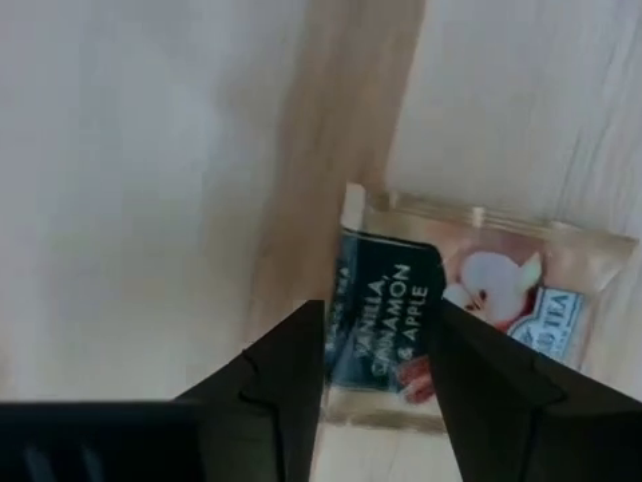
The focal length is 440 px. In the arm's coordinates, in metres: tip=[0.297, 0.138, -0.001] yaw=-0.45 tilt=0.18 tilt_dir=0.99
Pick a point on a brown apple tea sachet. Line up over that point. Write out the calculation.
Brown apple tea sachet: pixel (524, 272)
Going straight down, the gripper lands at: (378, 321)
Gap right in the image ≈ 0.037 m
Gap up in the image ≈ 0.012 m
Image right, in the arm's axes = (cos(yaw), sin(yaw)) = (cos(-0.45), sin(-0.45)) = (0.900, -0.435)
Image up, in the arm's axes = (-sin(yaw), cos(yaw)) = (0.435, 0.900)
Move = gap right × image right + gap up × image up = 0.037 × (0.900, -0.435) + 0.012 × (0.435, 0.900) = (0.039, -0.005) m
New position = tip + move = (0.297, 0.138) + (0.039, -0.005) = (0.336, 0.133) m
Distance to move = √(0.039² + (-0.005)²) = 0.039 m
Lined up before moving (within 0.02 m)? 0.039 ≥ 0.02, so no
